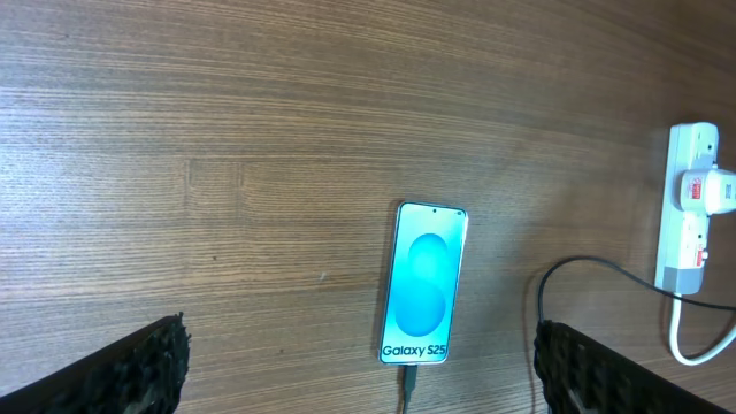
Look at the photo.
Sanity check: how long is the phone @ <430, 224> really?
about 14.6 centimetres
